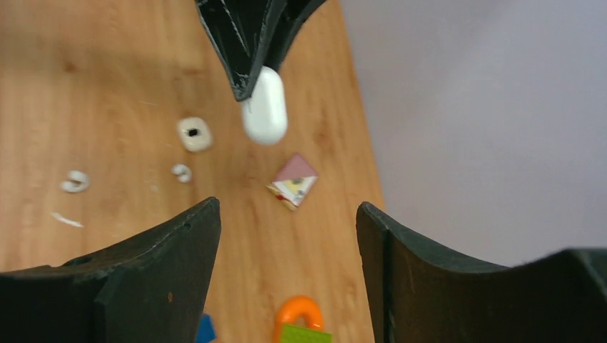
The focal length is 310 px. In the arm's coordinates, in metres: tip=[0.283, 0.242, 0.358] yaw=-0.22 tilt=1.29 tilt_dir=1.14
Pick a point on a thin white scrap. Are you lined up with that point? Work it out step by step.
Thin white scrap: at (57, 216)
Spot straight below the gripper: (148, 253)
Offset right in the picture ~ -0.108 m
Offset up in the picture ~ 0.038 m
Picture right, in the arm's axes = (cos(yaw), sin(yaw)) = (cos(-0.22), sin(-0.22)) = (0.976, -0.218)
Picture up, in the arm's axes = (-sin(yaw), cos(yaw)) = (0.218, 0.976)
Move = offset right * picture right + offset up * picture up = -0.108 * (0.976, -0.218) + 0.038 * (0.218, 0.976) = (-0.097, 0.061) m
Goal = tip + move = (0.283, 0.242) + (-0.097, 0.061) = (0.186, 0.303) m
Length of the move = sqrt((-0.097)**2 + 0.061**2) = 0.115 m
Lined up (within 0.02 m)? 0.115 >= 0.02, so no
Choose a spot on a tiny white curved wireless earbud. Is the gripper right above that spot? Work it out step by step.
Tiny white curved wireless earbud: at (76, 184)
Spot straight below the gripper: (148, 253)
Offset right in the picture ~ -0.097 m
Offset up in the picture ~ 0.080 m
Picture right, in the arm's axes = (cos(yaw), sin(yaw)) = (cos(-0.22), sin(-0.22)) = (0.976, -0.218)
Picture up, in the arm's axes = (-sin(yaw), cos(yaw)) = (0.218, 0.976)
Move = offset right * picture right + offset up * picture up = -0.097 * (0.976, -0.218) + 0.080 * (0.218, 0.976) = (-0.077, 0.099) m
Goal = tip + move = (0.283, 0.242) + (-0.077, 0.099) = (0.206, 0.341) m
Length of the move = sqrt((-0.077)**2 + 0.099**2) = 0.125 m
Lined up (within 0.02 m)? 0.125 >= 0.02, so no
